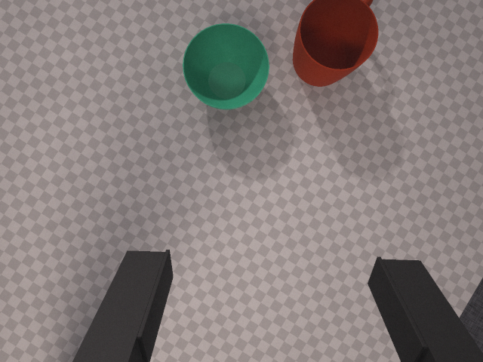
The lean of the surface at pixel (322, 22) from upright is 8°.
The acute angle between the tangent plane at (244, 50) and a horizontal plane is 57°.
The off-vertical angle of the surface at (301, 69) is 7°.
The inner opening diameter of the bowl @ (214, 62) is 0.109 meters.
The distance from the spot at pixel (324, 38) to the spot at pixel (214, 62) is 0.167 meters.
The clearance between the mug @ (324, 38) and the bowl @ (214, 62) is 0.038 meters.
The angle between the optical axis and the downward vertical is 2°.
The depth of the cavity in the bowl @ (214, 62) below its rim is 0.051 meters.
